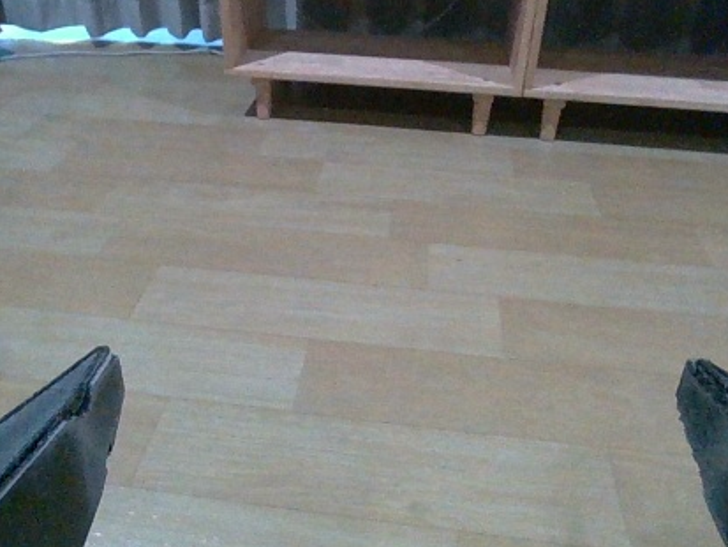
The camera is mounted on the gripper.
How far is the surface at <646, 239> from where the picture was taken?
1.113 m

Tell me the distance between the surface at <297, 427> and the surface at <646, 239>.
0.652 m

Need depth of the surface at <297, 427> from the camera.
0.780 m

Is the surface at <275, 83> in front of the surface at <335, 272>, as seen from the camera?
No

